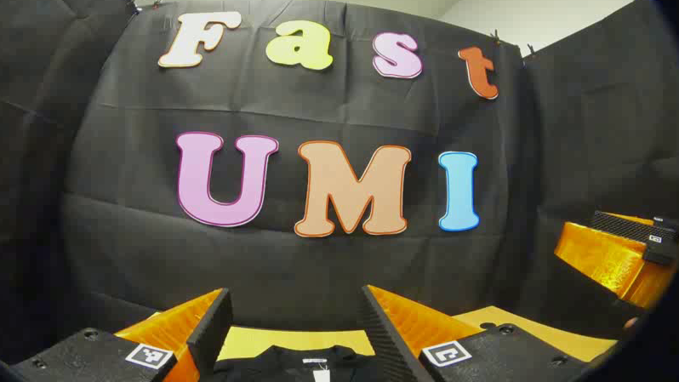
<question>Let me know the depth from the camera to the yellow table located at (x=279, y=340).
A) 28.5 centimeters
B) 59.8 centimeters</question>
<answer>B</answer>
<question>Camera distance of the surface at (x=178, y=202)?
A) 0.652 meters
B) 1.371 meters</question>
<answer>A</answer>
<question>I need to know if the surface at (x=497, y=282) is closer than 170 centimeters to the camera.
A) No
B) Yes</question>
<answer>B</answer>
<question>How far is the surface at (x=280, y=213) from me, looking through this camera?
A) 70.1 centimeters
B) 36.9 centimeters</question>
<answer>A</answer>
